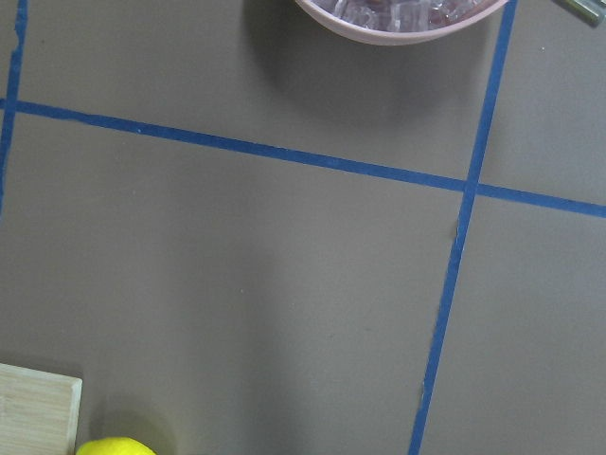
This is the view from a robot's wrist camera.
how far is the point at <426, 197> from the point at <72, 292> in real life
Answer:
327 millimetres.
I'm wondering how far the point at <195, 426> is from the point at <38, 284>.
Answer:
192 millimetres.
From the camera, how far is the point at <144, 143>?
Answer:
381 millimetres.
